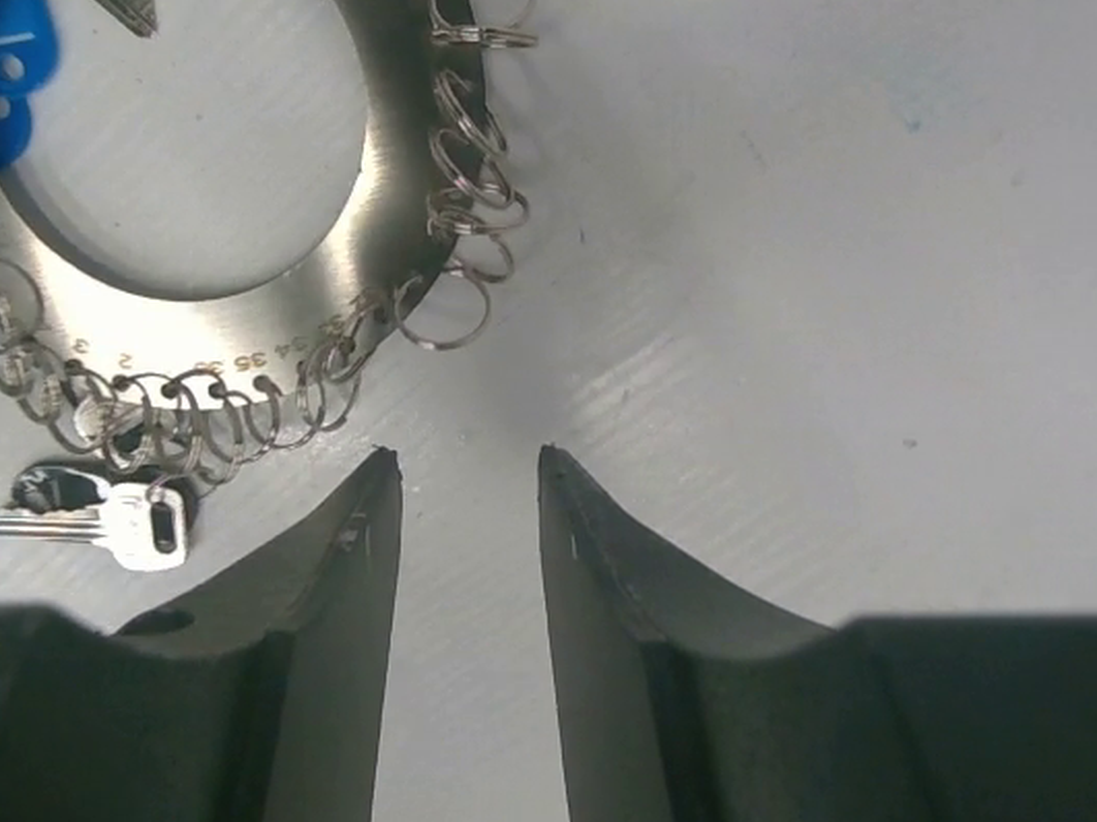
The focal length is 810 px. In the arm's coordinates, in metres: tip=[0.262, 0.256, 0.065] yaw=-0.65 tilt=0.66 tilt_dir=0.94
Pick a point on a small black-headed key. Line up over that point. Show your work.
Small black-headed key: pixel (102, 507)
Where the gripper would land: (474, 394)
Gap right in the image ≈ -0.098 m
Gap up in the image ≈ -0.029 m
Image right, in the arm's axes = (cos(yaw), sin(yaw)) = (cos(-0.65), sin(-0.65)) = (0.796, -0.605)
Image up, in the arm's axes = (-sin(yaw), cos(yaw)) = (0.605, 0.796)
Move = gap right × image right + gap up × image up = -0.098 × (0.796, -0.605) + (-0.029) × (0.605, 0.796) = (-0.096, 0.036) m
Target = tip + move = (0.262, 0.256) + (-0.096, 0.036) = (0.166, 0.292) m
Length of the move = √((-0.096)² + 0.036²) = 0.103 m
Lined up to begin with (within 0.02 m)? 0.103 ≥ 0.02, so no
